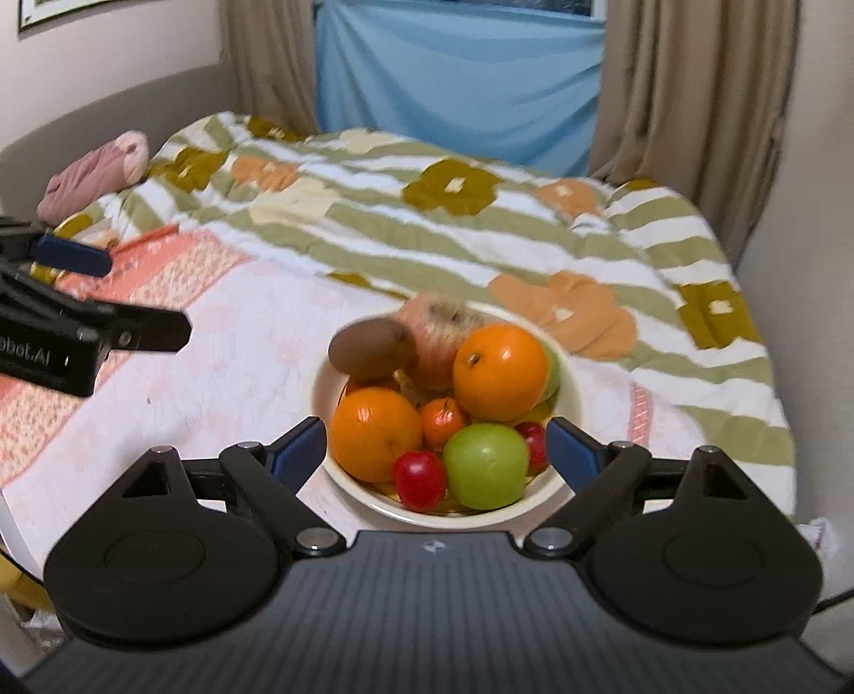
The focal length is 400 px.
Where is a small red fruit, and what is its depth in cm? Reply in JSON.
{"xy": [419, 475], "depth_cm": 21.2}
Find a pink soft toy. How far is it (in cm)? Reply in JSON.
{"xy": [117, 165], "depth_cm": 80.0}
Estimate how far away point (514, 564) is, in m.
0.051
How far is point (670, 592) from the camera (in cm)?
3.9
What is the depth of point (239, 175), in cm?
101.9
